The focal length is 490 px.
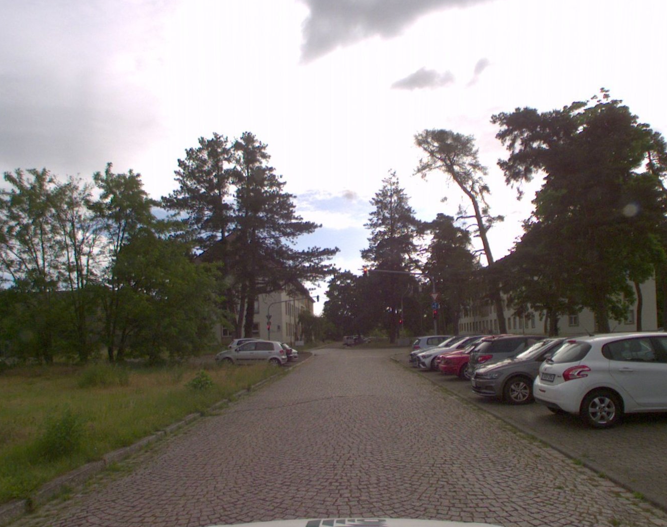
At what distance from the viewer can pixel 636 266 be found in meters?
34.7

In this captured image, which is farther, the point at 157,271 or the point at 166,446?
the point at 157,271

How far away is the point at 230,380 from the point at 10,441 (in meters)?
8.41

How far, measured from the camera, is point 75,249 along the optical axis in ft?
78.7

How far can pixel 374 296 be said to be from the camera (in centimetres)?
6691

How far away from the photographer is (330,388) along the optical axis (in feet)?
47.1

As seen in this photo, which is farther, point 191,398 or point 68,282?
point 68,282

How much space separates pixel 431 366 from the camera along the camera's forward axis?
67.0 ft

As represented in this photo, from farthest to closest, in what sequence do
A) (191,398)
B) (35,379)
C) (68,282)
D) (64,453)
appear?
(68,282)
(35,379)
(191,398)
(64,453)

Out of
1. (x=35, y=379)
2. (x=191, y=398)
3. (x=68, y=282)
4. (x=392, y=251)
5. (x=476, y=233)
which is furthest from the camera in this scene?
(x=392, y=251)

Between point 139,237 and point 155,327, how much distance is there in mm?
4565

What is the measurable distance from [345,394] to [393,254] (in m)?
55.4

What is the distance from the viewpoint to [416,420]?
849 cm

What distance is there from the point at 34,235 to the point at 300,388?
16.1 meters

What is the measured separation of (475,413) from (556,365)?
204 cm

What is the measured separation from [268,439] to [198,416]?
10.8 feet

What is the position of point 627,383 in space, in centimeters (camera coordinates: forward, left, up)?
(756, -469, -188)

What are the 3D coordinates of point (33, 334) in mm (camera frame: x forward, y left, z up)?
(21604, 13243, -3105)

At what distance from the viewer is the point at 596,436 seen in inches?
274

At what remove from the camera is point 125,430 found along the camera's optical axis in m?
7.49

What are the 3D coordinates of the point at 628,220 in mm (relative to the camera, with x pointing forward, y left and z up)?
(25241, -15003, 2061)

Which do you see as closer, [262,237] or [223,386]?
[223,386]

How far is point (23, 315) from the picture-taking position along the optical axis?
2392 cm
